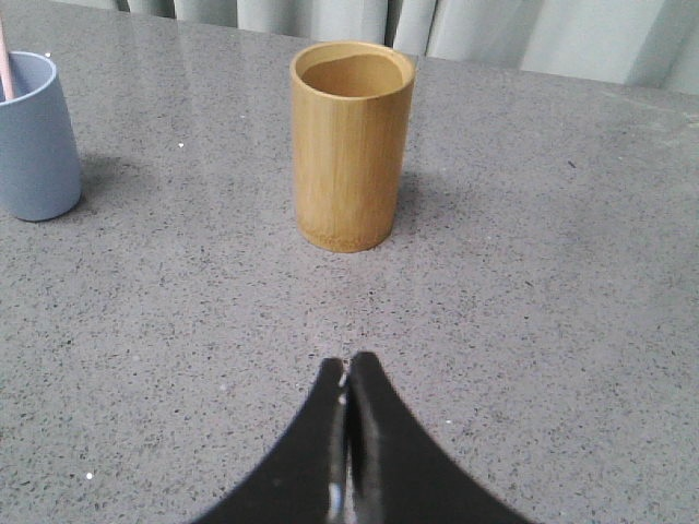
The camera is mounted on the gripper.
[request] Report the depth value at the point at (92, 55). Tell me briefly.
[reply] About 611mm.
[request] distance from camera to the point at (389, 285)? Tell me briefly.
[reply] About 385mm.
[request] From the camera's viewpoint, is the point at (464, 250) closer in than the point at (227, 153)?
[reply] Yes.
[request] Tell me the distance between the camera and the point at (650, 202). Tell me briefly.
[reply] Approximately 474mm.
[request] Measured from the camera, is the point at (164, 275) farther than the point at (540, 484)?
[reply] Yes.
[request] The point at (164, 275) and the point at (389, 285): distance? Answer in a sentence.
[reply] I get 159mm.
